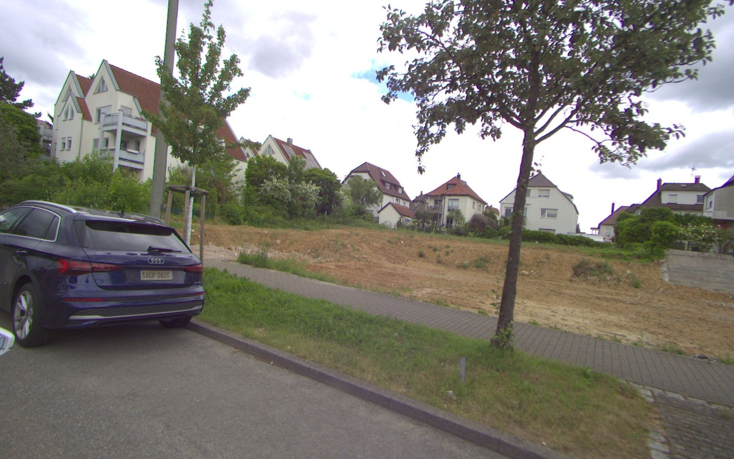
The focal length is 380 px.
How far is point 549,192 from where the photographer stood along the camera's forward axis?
5379 centimetres

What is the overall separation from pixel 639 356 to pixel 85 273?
728 cm

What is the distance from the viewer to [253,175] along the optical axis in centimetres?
3735

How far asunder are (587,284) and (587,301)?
716 centimetres

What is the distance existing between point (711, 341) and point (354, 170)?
65246 mm

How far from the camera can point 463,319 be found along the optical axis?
7.03 meters

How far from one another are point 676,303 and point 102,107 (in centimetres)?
4281

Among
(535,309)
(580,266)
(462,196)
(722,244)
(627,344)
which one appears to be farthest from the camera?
(462,196)

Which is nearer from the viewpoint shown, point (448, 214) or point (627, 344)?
point (627, 344)

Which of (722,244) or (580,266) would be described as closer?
(580,266)

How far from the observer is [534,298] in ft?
40.1

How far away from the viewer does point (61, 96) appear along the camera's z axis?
126ft

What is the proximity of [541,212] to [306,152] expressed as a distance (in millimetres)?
36676

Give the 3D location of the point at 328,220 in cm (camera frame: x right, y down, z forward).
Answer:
(-456, -210, 4343)

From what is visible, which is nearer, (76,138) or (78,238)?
(78,238)

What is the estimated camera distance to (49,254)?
3.81 metres

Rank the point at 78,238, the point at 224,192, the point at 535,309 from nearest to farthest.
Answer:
the point at 78,238 < the point at 535,309 < the point at 224,192

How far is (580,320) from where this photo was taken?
340 inches

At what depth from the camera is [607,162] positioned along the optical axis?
15.2 ft

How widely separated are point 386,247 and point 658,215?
25291mm

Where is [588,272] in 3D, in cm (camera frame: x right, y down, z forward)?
(1141, 165, 1953)

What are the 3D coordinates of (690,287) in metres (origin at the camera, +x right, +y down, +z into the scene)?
(20.70, 2.94, 24.23)

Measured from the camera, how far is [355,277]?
1218 cm
